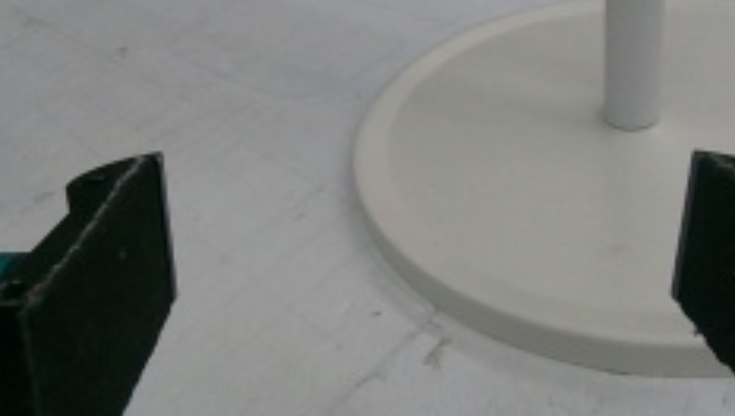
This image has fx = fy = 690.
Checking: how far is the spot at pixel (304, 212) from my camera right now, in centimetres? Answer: 26.0
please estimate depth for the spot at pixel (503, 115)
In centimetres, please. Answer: 26.6
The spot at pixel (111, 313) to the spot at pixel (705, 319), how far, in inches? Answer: 3.2
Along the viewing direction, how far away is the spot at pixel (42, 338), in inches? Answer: 2.6
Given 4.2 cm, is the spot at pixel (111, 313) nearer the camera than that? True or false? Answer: False
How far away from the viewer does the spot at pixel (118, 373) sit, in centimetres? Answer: 8.2
